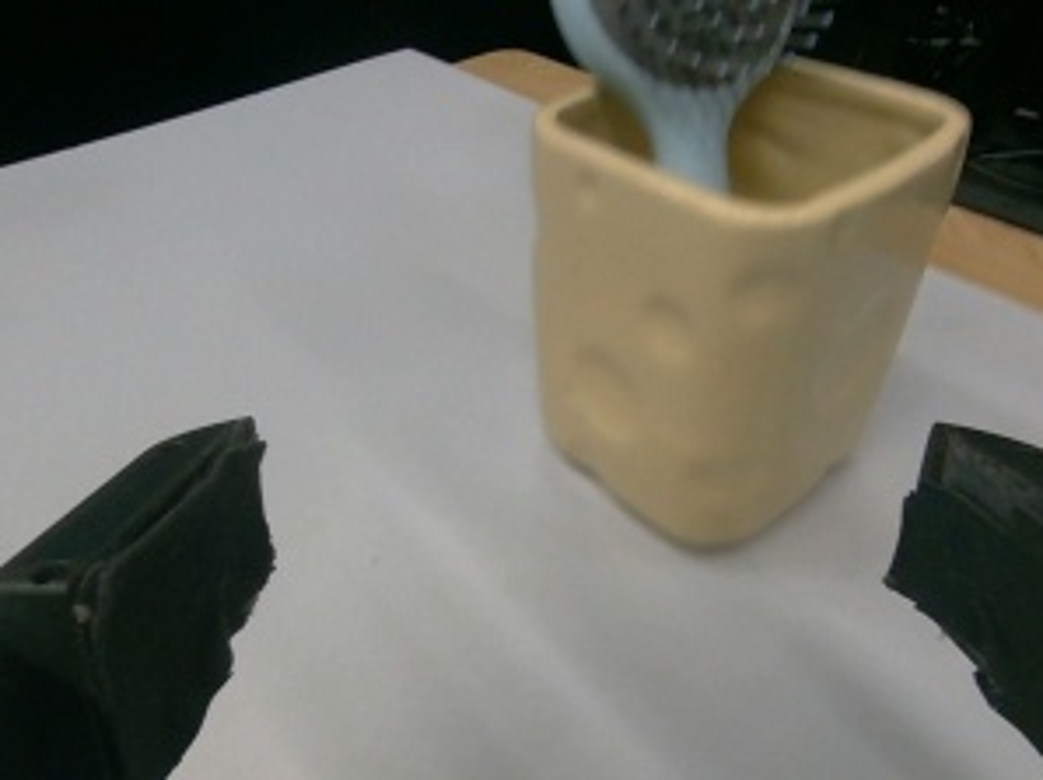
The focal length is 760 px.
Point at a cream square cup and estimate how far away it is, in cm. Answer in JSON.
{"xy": [733, 288], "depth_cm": 15.8}
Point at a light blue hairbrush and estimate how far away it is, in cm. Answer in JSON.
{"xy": [687, 61], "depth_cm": 19.0}
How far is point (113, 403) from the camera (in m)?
0.287
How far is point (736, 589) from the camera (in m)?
0.214
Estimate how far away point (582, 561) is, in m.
0.224
